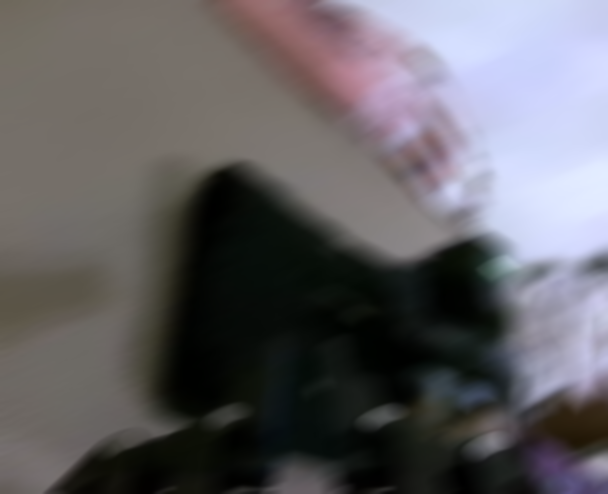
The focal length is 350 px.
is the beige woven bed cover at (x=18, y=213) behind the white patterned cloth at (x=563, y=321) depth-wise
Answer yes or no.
no
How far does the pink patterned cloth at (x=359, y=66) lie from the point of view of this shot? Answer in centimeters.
46.9
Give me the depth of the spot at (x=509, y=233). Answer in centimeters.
105.5
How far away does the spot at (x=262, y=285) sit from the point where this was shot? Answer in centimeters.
21.2
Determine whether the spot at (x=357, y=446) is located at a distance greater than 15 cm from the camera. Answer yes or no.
no
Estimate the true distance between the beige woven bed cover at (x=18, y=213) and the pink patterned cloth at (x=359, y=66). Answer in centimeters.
47.6
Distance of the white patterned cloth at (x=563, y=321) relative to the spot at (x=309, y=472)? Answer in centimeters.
133.1
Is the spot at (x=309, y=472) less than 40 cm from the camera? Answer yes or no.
yes
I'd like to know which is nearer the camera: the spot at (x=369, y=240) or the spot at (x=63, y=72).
spot at (x=63, y=72)
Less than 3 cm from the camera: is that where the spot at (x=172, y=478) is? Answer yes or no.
no
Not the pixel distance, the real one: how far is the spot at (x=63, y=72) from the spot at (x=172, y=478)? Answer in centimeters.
27.1
